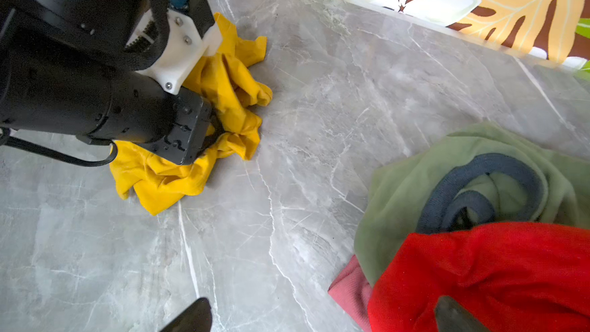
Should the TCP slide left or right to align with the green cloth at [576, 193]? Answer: right
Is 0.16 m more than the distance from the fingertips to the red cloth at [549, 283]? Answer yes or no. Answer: yes
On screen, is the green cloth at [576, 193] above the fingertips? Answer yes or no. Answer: yes
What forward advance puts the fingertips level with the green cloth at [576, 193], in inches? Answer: 2.4
